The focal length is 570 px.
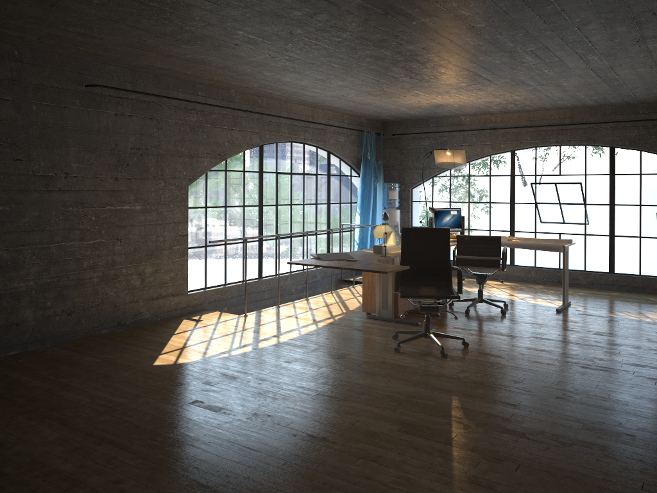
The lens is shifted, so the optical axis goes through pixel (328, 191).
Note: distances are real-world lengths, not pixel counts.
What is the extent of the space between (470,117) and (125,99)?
17.6 ft

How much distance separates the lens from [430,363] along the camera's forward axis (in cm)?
441

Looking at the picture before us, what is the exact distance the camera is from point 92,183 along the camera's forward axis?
17.1ft

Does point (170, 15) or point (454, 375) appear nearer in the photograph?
point (170, 15)

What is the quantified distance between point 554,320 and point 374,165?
13.2 feet

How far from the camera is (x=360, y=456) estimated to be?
2870 mm

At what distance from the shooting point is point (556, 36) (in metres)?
4.29

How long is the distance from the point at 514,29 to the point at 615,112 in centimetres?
441

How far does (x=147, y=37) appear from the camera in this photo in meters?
4.36

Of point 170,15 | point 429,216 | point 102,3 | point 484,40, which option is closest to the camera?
point 102,3

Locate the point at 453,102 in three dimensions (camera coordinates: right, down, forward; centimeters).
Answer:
(166, -118, 750)

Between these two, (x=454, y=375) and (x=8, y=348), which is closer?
(x=454, y=375)

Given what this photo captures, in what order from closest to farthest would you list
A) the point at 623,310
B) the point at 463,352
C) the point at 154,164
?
the point at 463,352, the point at 154,164, the point at 623,310

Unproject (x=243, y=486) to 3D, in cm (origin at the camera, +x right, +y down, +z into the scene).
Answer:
(-39, 134, 257)

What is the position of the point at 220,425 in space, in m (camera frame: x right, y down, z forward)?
(-0.62, 1.34, 3.23)

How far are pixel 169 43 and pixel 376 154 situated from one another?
5456mm

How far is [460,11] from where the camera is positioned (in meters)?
3.69

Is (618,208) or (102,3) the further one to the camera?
(618,208)

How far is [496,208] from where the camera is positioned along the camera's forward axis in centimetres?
2297

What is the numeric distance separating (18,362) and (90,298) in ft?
2.92

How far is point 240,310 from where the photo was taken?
22.4 feet

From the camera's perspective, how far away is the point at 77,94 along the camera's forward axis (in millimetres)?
5066

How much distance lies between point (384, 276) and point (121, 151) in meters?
2.89
